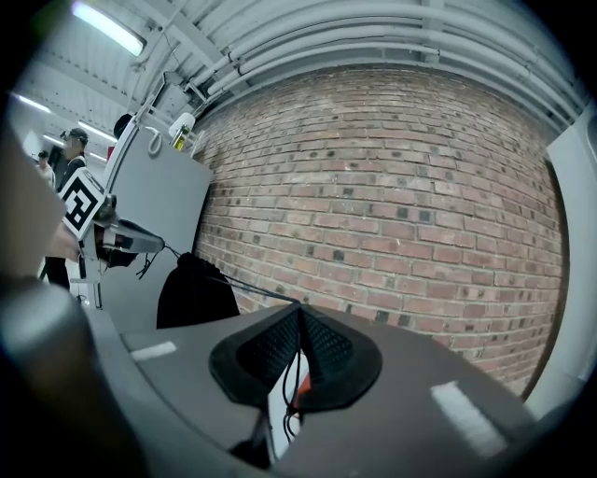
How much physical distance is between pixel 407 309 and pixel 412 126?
725mm

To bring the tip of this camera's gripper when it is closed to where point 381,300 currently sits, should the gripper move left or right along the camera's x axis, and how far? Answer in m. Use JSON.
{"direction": "right", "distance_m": 0.264}

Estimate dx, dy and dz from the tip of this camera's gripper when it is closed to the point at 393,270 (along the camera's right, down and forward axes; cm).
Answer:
(30.0, 5.5, 28.9)

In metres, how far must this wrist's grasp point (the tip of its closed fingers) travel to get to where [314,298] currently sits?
0.409

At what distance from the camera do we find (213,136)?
39.71 inches

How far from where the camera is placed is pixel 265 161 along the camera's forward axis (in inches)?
26.52

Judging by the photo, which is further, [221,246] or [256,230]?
[221,246]

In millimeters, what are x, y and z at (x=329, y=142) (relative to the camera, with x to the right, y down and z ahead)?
(127, -416, 550)

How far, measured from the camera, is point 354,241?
456mm

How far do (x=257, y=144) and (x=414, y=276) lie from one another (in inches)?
38.51

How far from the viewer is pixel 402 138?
43.1 centimetres

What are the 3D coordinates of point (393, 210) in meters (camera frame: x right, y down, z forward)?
(0.310, -0.087, 0.422)

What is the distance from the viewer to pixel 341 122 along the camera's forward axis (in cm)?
54.3

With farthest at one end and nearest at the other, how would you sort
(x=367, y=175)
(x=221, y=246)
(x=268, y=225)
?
(x=221, y=246) > (x=268, y=225) > (x=367, y=175)

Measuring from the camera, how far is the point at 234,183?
736 mm

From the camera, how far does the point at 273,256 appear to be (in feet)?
1.851

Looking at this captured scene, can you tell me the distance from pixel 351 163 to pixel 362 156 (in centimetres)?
5.7

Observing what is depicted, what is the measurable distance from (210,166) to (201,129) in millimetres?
928

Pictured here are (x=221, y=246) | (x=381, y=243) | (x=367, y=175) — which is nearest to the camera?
(x=381, y=243)

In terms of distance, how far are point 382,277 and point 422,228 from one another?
0.210 m

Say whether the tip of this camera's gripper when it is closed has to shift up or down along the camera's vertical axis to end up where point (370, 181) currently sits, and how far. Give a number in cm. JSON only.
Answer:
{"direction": "up", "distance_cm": 25.3}

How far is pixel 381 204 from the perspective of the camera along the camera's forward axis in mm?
440

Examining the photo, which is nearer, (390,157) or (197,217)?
(390,157)

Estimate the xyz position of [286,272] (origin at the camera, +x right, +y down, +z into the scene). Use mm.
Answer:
(-55, 138, 532)

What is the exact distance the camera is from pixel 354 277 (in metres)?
0.438

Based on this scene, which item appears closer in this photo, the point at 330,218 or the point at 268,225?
the point at 330,218

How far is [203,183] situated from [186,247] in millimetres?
383
